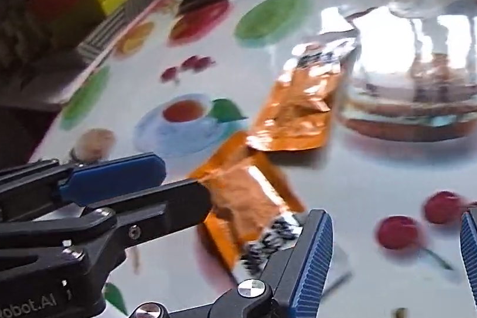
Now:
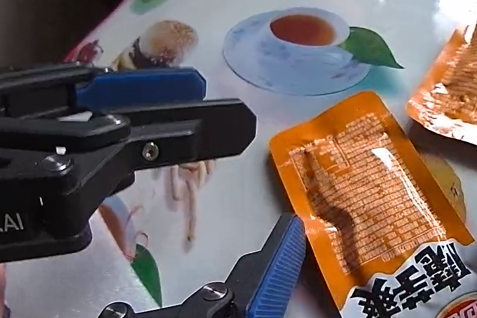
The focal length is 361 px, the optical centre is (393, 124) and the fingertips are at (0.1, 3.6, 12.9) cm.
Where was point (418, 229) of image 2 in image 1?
[271, 209]
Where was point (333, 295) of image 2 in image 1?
[227, 261]
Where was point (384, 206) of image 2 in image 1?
[249, 200]
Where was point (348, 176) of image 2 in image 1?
[228, 187]
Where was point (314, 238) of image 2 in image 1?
[214, 230]
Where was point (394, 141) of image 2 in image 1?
[256, 159]
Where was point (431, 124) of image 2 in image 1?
[264, 146]
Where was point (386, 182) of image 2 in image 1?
[251, 185]
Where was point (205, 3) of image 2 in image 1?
[114, 110]
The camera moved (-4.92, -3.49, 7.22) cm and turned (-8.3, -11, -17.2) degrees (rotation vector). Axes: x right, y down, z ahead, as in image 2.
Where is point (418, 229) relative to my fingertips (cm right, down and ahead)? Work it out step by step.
Match in image 1: (271, 209)
Lens distortion: small
Without the rotation = (271, 209) rotated by (8.3, 11, 17.2) degrees = (334, 126)
Parallax in y = 126 - 229 = -103 px
Pixels from centre = 126 - 124 = 2 px
Depth = (focal length × move down - pixels from centre × move ahead) / parallax = (361 × (-3.49) - 2 × 7.22) / (-103) = (-1259.89 - 14.44) / (-103) = -1274.33 / (-103) = 12.4 cm
Right of the camera = (x - centre x) × depth / focal length = (418 - 393) × 12.4 / 361 = 0.9 cm
Down from the camera = (y - centre y) × depth / focal length = (229 - 124) × 12.4 / 361 = 3.6 cm
Offset = (right, down, depth) - fingertips = (0.9, 3.6, 12.4) - (0.1, 3.6, 12.9) = (0.8, 0.0, -0.5) cm
Between the fingers? yes
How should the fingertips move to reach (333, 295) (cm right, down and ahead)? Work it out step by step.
Match in image 1: (227, 261)
Lens distortion: large, but it has little effect on this depth
Without the rotation = (227, 261) rotated by (8.3, 11, 17.2) degrees = (286, 158)
Parallax in y = 158 - 295 = -137 px
Pixels from centre = 158 - 124 = 34 px
Depth = (focal length × move down - pixels from centre × move ahead) / parallax = (361 × (-3.49) - 34 × 7.22) / (-137) = (-1259.89 - 245.48) / (-137) = -1505.37 / (-137) = 11.0 cm
Right of the camera ≈ -2.0 cm
Down from the camera ≈ 5.8 cm
Offset = (right, down, depth) - fingertips = (-2.0, 5.8, 11.0) - (0.1, 3.6, 12.9) = (-2.1, 2.2, -1.9) cm
Between the fingers? maybe
